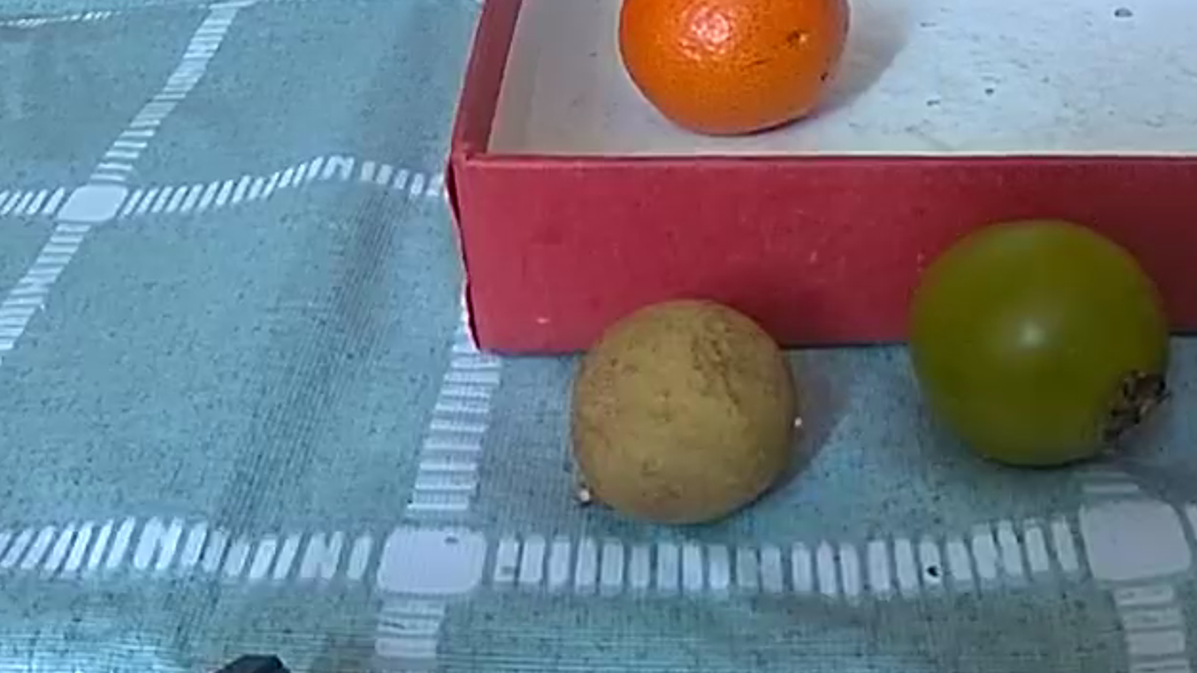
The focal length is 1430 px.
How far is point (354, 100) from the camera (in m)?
0.294
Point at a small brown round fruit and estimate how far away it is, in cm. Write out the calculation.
Position in the image: (685, 396)
Edges: (570, 412), (796, 412)
Size in the image = 796 − 570 = 226 px
Actual size ≈ 2.8 cm
Distance = focal length × actual size / size in the image = 1430 × 2.8 / 226 = 17.7 cm
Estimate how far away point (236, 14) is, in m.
0.338
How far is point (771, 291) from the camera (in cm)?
20.9
